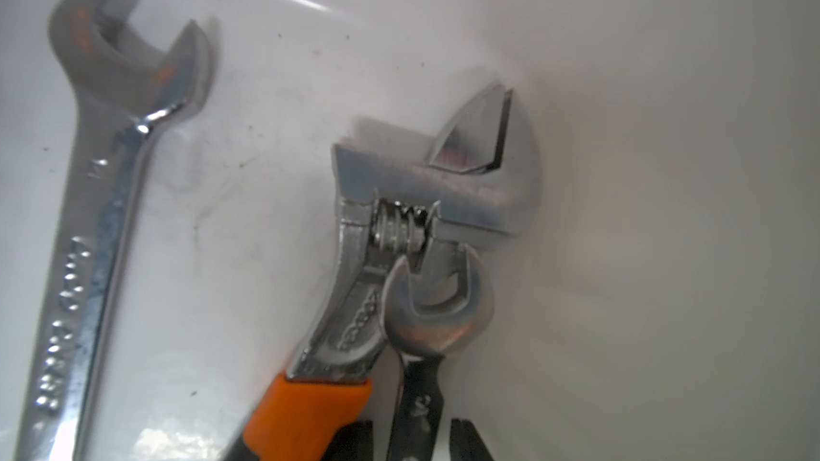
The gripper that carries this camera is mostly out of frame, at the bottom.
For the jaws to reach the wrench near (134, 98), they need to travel 6.3 cm to the left, 8.5 cm up and 1.8 cm forward.
